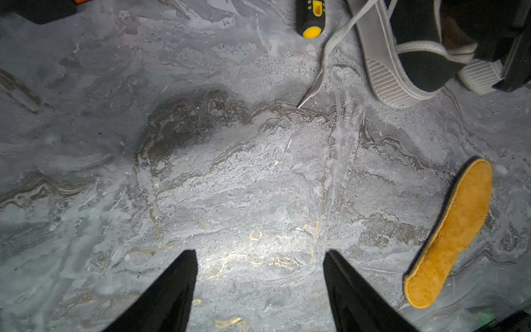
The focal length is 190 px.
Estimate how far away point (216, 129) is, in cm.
18.9
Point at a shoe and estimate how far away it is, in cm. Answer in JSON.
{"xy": [410, 62], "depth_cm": 20.1}
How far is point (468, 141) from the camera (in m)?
0.286
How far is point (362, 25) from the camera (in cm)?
21.2
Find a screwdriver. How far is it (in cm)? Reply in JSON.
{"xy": [310, 28], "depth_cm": 18.8}
